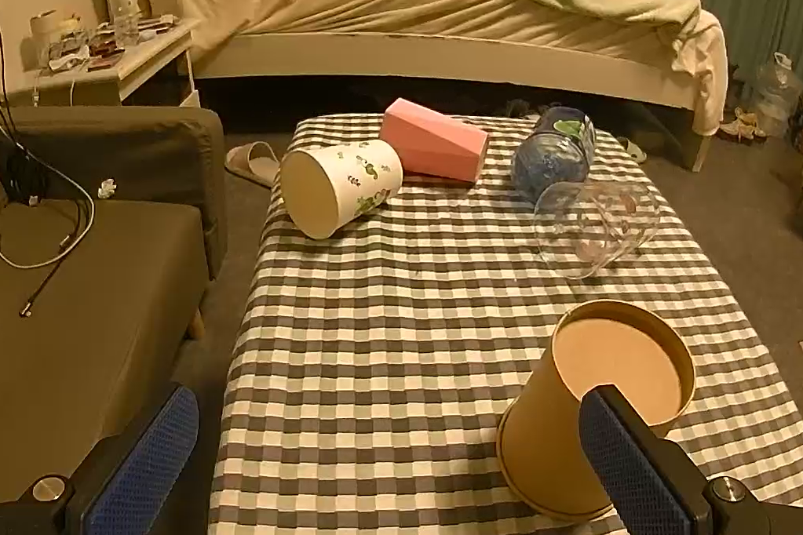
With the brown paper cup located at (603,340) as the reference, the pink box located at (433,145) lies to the left in the picture.
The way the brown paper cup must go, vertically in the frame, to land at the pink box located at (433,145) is up.
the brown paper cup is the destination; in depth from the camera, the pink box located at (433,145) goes closer
